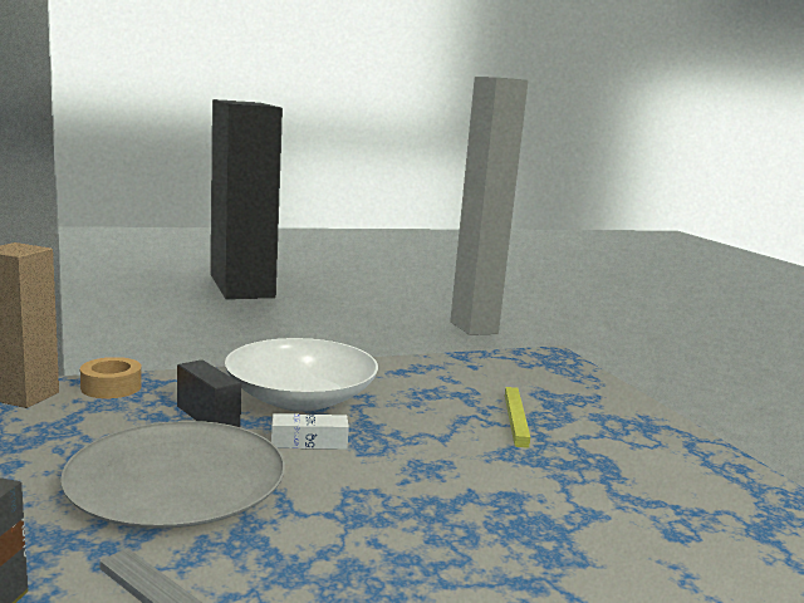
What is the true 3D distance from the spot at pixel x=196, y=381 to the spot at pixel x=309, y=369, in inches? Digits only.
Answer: 5
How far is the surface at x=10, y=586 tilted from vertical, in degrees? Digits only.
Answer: 0
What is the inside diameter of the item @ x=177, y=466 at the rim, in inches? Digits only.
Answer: 6
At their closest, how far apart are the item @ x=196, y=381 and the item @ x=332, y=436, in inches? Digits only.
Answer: 1
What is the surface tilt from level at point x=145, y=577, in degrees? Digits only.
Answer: 0
